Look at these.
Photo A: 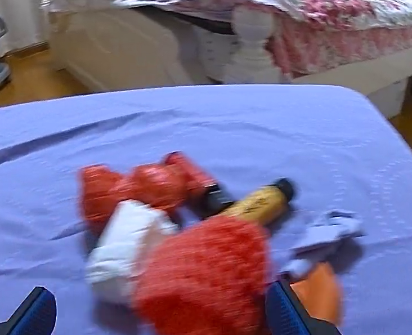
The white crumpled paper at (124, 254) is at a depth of 17.9 cm.
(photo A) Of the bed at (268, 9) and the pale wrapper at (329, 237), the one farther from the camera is the bed.
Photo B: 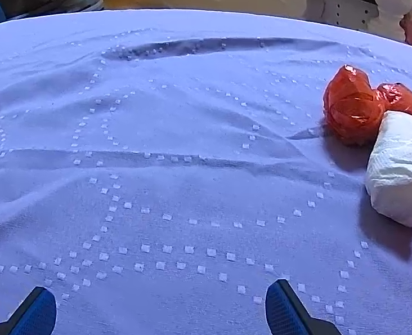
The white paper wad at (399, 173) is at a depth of 15.1 cm.
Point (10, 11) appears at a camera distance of 217.8 cm.
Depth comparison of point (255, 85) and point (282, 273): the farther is point (255, 85).
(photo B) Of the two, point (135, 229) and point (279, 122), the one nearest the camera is point (135, 229).
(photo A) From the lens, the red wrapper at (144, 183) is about 23.5 cm away.
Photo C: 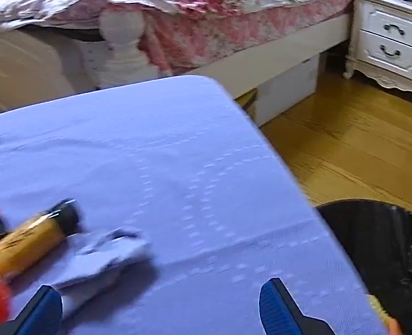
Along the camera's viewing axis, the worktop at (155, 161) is 26.9 cm out.
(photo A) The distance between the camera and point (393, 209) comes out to 25.2 cm.
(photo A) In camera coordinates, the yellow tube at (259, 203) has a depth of 23.1 cm.
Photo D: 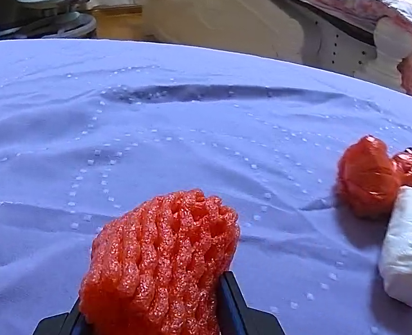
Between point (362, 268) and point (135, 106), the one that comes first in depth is point (362, 268).
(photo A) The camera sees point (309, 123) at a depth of 35.5 cm.
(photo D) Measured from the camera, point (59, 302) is 13.4 cm away.
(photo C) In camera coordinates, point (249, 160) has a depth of 26.7 cm.
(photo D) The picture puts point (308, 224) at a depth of 19.1 cm.
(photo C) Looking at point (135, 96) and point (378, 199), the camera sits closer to point (135, 96).
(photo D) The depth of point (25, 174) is 19.6 cm.
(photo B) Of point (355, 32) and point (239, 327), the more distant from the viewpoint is point (355, 32).
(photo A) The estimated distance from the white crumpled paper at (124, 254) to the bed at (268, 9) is 64.5 cm.
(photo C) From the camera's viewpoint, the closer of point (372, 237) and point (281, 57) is point (372, 237).
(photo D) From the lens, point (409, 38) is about 60.9 cm away.
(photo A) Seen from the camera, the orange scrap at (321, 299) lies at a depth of 16.5 cm.
